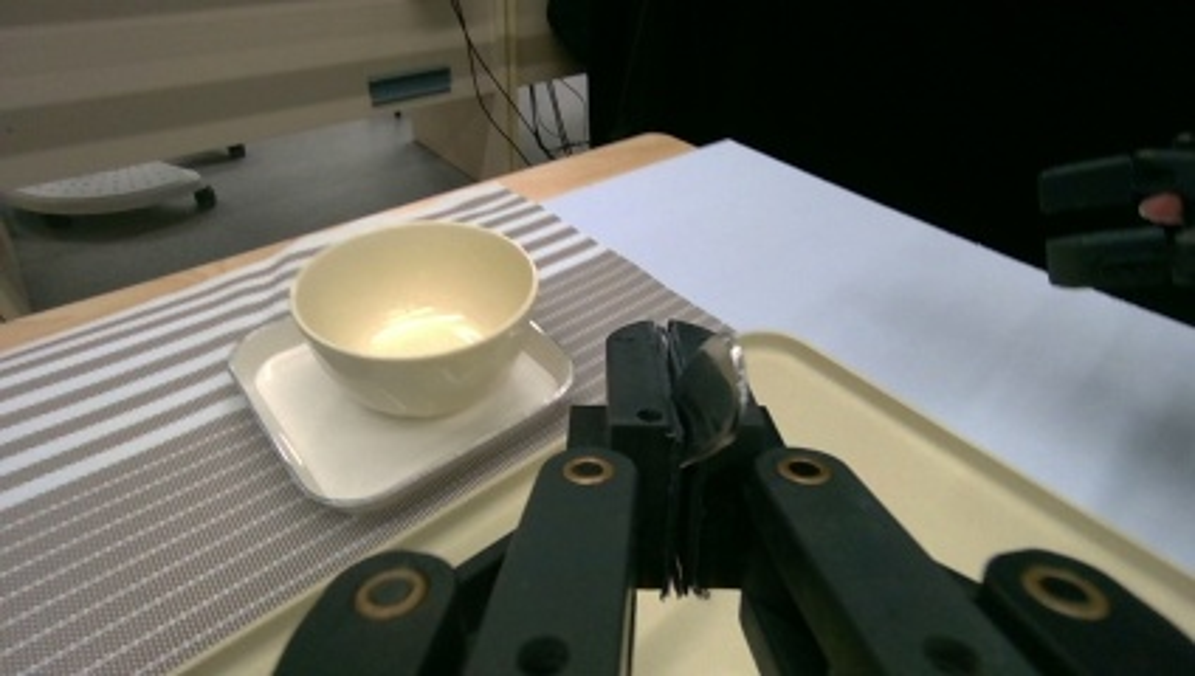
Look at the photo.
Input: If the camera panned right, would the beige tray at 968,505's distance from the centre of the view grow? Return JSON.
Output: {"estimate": "no"}
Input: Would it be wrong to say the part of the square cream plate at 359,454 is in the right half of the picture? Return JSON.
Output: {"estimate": "yes"}
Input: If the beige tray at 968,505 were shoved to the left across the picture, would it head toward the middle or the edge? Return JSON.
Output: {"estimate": "the middle"}
